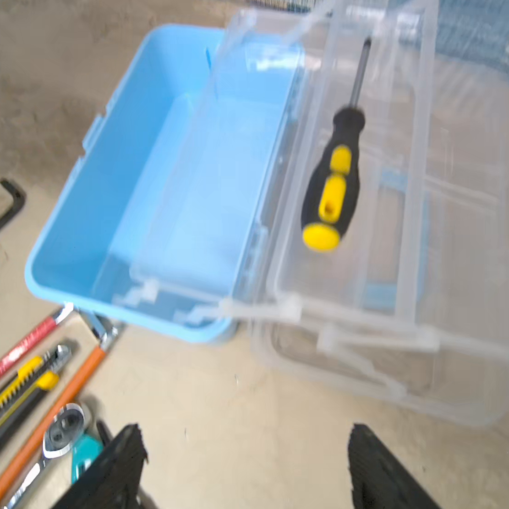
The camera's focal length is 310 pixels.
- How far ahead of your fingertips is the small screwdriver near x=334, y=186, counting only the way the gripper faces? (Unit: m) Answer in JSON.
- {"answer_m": 0.088}
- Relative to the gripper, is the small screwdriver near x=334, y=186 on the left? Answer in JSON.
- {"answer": false}
